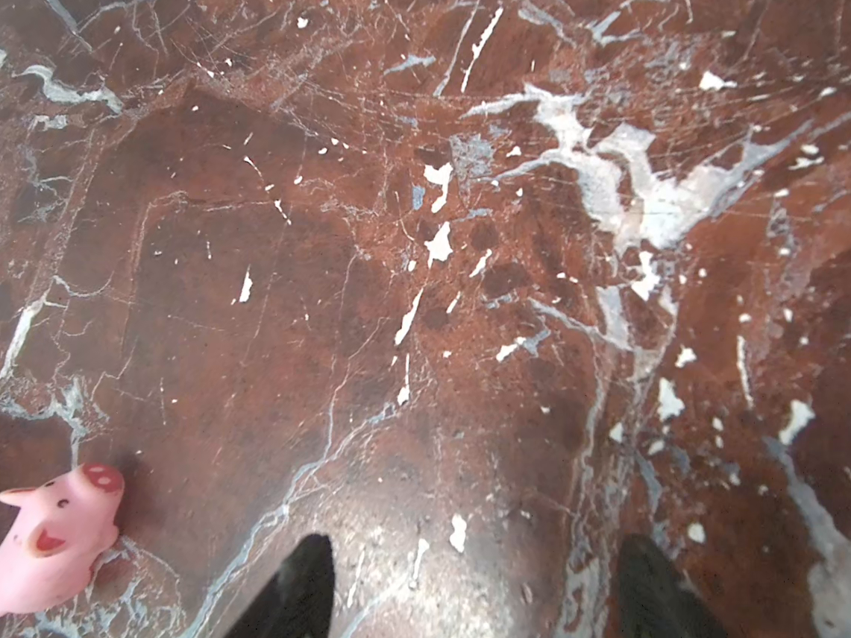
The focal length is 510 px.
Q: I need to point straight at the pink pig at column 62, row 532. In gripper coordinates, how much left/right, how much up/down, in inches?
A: left 5.4 and down 2.6
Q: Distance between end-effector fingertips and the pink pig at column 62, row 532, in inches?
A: 6.4
